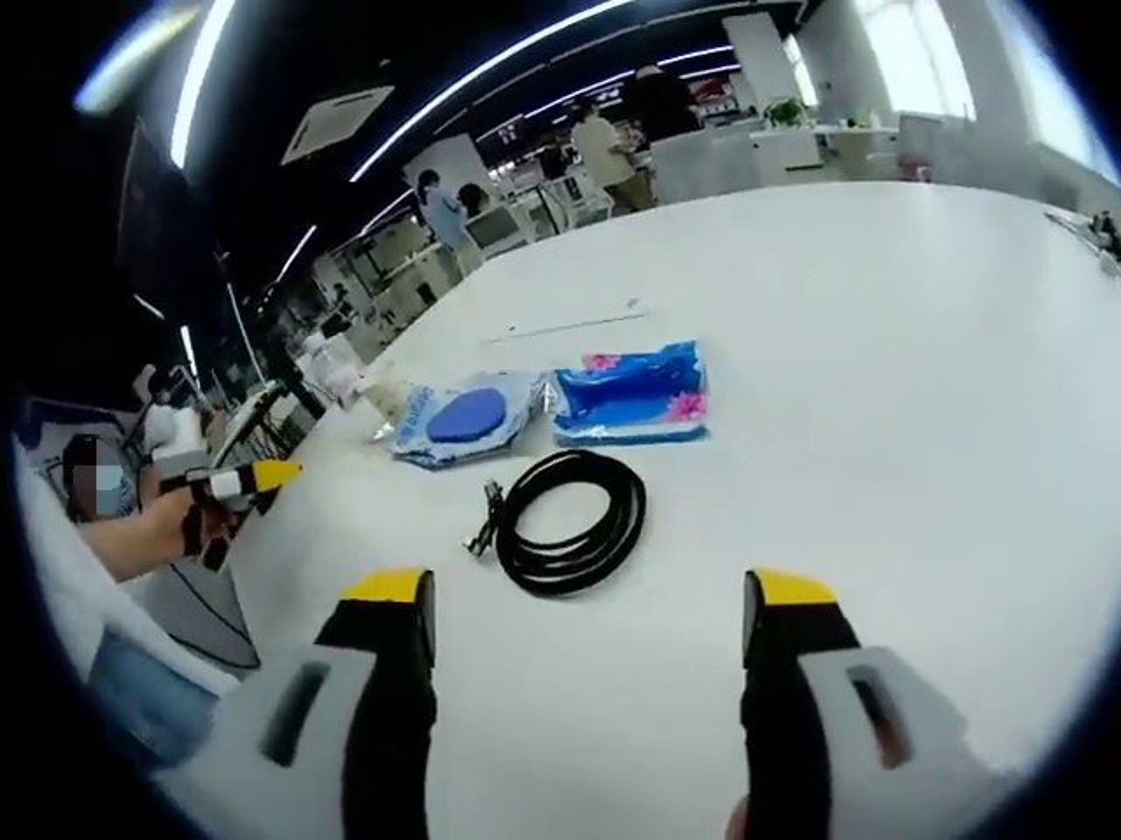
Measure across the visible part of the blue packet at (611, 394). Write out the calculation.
Physical size: about 12.8 cm
Opposite edges: (557, 398), (706, 389)
Size in the image = sqrt((706 - 557)^2 + (398 - 389)^2) = 149 px
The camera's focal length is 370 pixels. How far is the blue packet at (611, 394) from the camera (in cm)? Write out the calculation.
Distance = focal length * physical size / size in the image = 370 * 12.8 / 149 = 31.8 cm
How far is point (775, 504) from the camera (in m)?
0.189
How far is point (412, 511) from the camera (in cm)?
32.1
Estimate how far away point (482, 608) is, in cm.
21.4
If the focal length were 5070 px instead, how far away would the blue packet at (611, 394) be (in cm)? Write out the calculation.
Distance = focal length * physical size / size in the image = 5070 * 12.8 / 149 = 435.5 cm
